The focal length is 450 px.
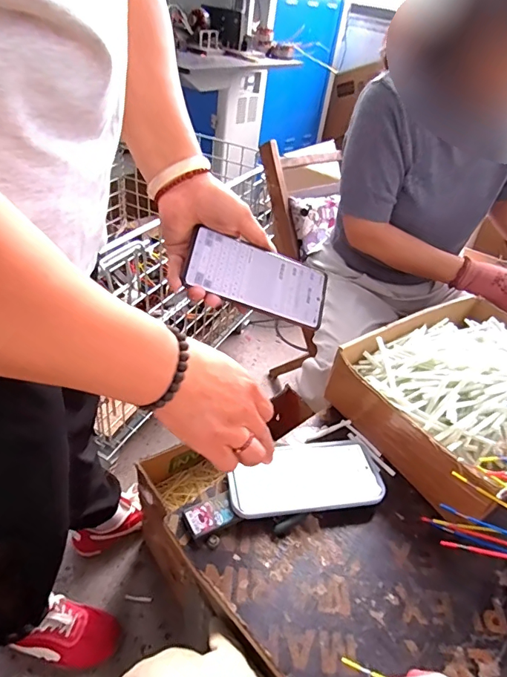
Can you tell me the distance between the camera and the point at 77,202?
13.65 inches

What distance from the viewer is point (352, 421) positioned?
0.593 m

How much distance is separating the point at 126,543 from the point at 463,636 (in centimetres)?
76.7

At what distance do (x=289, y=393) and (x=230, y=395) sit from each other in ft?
2.075

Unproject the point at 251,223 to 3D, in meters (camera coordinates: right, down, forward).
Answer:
(-0.002, -0.126, 0.487)

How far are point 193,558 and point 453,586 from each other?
26.3 centimetres

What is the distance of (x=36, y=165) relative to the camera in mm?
299

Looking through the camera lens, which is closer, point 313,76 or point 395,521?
point 395,521

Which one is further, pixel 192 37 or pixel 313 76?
pixel 313 76

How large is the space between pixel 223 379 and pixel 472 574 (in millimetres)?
340

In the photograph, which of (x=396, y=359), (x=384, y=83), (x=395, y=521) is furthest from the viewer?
(x=384, y=83)

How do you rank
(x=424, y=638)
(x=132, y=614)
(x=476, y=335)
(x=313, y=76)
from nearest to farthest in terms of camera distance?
(x=424, y=638), (x=476, y=335), (x=132, y=614), (x=313, y=76)

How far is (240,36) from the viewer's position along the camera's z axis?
147.7cm

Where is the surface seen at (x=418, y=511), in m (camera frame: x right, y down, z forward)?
(0.186, 0.196, 0.505)

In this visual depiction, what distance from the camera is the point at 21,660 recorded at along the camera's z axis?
2.664 feet

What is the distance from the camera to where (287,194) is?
1140mm

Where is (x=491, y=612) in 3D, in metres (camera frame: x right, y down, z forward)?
(0.230, 0.266, 0.434)

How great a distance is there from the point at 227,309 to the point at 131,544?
684 mm

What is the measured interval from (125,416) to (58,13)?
2.922 feet

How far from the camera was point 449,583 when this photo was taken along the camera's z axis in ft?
1.484

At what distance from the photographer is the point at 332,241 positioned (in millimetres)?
1025

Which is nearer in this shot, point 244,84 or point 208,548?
point 208,548

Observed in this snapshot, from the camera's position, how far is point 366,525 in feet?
1.609
